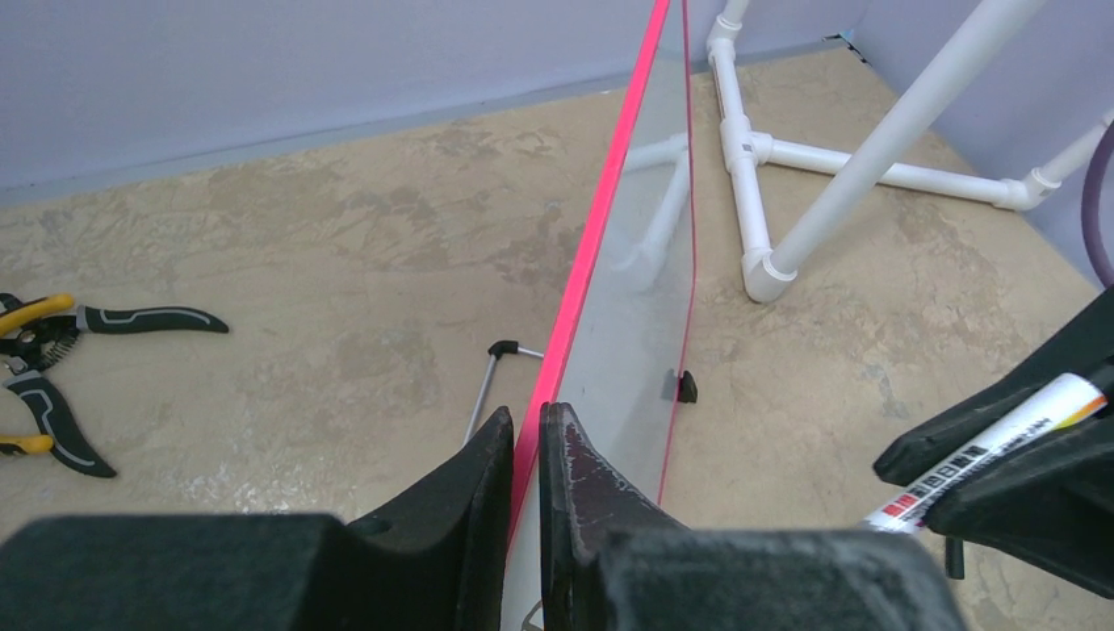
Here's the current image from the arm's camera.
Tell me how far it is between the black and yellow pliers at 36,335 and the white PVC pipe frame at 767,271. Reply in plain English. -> As the crow flies, the black and yellow pliers at 36,335 to the white PVC pipe frame at 767,271 is 570mm.
